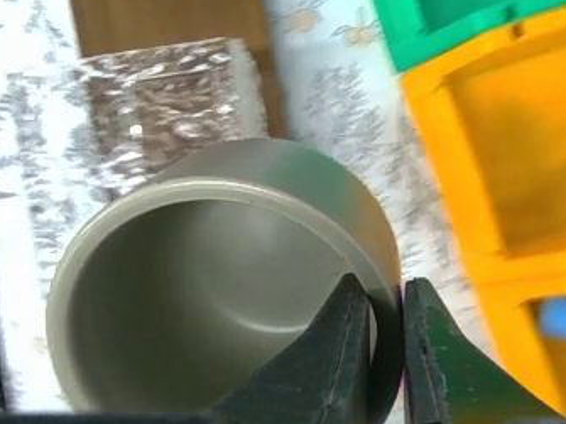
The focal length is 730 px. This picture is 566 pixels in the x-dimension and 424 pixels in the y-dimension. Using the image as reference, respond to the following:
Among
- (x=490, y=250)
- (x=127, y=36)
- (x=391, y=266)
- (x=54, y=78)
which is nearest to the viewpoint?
(x=391, y=266)

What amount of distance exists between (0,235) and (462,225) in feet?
0.850

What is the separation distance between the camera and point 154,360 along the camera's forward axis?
0.539ft

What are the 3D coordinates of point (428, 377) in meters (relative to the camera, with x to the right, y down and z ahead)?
(0.018, 0.021, 0.091)

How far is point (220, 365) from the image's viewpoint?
0.577ft

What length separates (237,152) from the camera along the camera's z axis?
0.149 m

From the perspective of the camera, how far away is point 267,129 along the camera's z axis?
39.2 cm

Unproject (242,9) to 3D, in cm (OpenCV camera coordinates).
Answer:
(-2.0, -10.8, 39.4)

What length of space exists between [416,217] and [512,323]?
0.083m

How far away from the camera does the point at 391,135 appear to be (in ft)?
1.363

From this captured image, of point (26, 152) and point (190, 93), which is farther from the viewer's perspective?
point (26, 152)

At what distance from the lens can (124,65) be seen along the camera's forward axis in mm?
318

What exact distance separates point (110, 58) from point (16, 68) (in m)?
0.141

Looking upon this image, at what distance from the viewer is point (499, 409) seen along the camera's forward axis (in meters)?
0.079

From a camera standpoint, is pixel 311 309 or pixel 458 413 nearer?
pixel 458 413

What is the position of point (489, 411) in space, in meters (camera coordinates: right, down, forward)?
(0.023, 0.022, 0.078)

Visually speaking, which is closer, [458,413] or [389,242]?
[458,413]

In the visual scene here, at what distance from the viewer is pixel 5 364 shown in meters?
0.442

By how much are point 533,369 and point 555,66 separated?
17.2cm

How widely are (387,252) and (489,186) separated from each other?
28.6 cm

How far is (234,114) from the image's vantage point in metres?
0.315

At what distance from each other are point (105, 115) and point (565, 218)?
25.3cm

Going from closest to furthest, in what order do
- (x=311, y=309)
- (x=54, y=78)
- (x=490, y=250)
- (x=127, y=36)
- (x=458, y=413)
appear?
(x=458, y=413), (x=311, y=309), (x=490, y=250), (x=127, y=36), (x=54, y=78)
